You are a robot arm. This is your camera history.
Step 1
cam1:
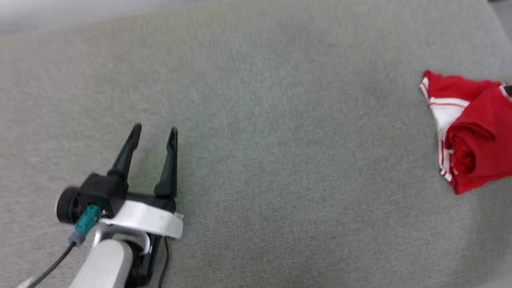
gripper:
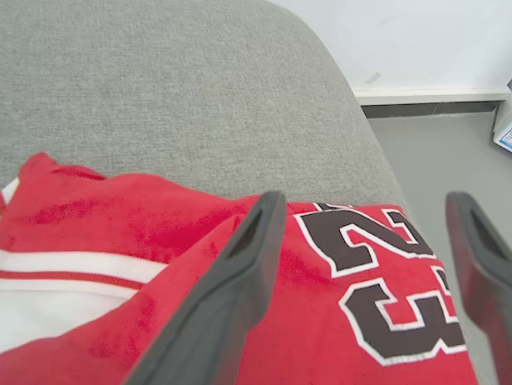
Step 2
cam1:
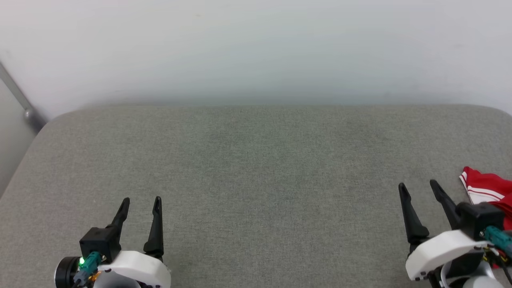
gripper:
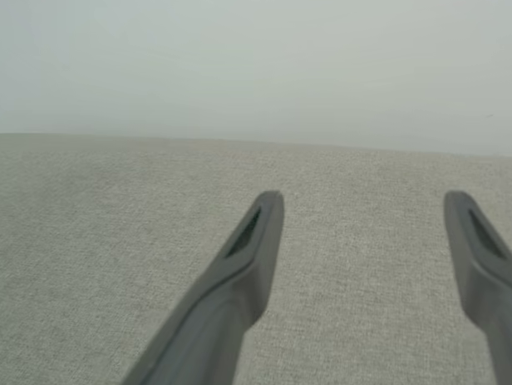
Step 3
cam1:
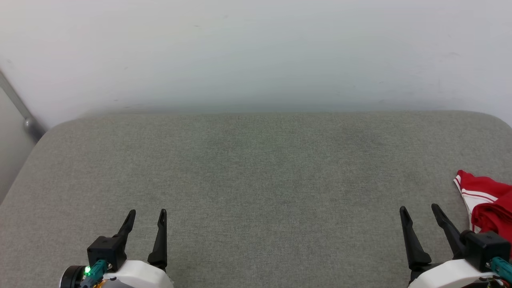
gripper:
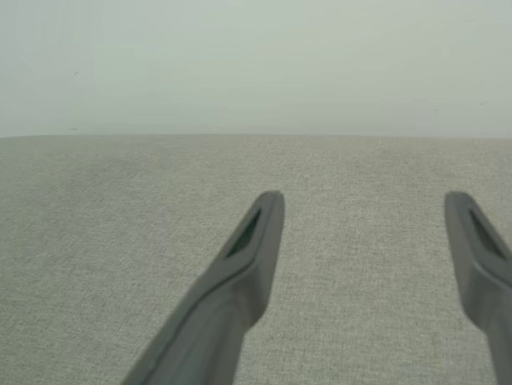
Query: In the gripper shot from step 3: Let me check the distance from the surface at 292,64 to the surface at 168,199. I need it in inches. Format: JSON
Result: {"answer_in": 12.9}
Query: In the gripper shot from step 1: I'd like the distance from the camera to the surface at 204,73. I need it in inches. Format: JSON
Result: {"answer_in": 11.3}
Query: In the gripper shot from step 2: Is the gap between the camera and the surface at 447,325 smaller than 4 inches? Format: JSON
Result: {"answer": false}
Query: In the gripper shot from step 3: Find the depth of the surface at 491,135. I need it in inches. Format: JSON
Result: {"answer_in": 22.8}
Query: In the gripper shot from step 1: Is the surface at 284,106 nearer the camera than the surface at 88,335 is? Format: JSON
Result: {"answer": false}
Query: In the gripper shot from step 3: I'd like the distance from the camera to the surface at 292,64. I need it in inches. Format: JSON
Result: {"answer_in": 25.2}
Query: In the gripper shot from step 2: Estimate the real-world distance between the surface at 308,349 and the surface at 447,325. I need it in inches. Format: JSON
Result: {"answer_in": 3.5}
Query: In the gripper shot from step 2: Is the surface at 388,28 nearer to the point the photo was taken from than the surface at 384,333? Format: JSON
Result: {"answer": false}
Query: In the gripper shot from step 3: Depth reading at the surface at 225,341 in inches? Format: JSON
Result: {"answer_in": 2.9}
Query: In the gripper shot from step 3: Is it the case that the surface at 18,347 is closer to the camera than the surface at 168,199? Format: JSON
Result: {"answer": true}
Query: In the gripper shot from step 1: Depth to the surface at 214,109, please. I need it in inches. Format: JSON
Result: {"answer_in": 10.6}
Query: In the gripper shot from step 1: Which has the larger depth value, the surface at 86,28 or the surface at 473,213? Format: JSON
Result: {"answer": "surface at 86,28"}
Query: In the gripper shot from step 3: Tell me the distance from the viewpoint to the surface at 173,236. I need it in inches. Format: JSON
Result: {"answer_in": 14.6}
